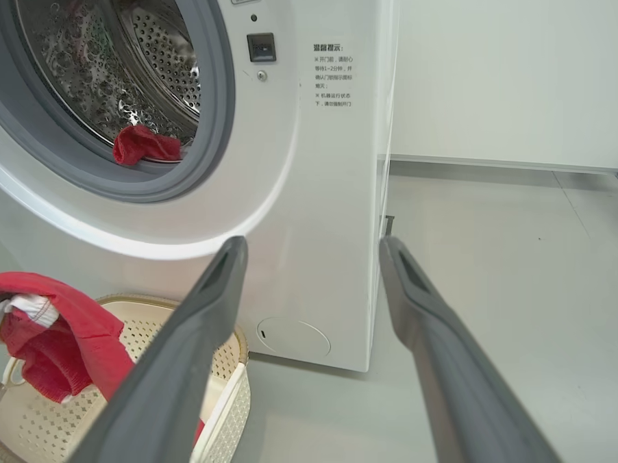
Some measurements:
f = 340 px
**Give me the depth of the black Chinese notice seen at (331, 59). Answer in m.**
0.245

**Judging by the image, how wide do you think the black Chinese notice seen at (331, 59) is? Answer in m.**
0.030

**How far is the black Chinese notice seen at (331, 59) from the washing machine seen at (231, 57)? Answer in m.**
0.089

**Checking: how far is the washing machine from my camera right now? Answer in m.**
0.279

